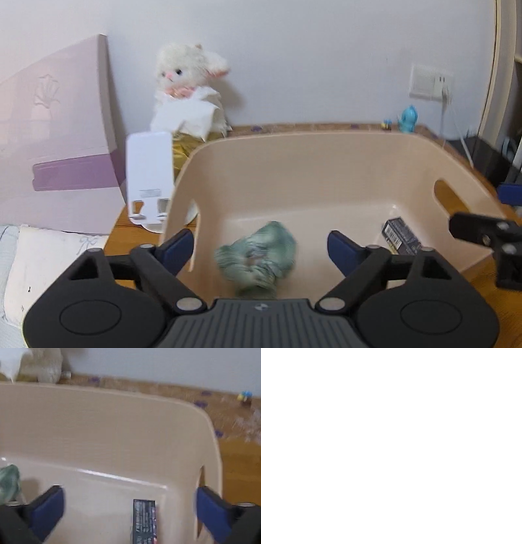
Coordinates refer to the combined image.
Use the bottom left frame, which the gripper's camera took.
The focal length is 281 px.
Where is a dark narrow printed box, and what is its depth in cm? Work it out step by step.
Pixel: (145, 532)
Edges: (131, 533), (157, 533)
Apparent span = 157 − 131 = 26 px
Actual span ≈ 2.5 cm
Distance = focal length × actual span / apparent span = 281 × 2.5 / 26 = 27.0 cm
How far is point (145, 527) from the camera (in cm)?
26.8
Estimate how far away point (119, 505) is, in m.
0.322
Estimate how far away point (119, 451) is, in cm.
35.1
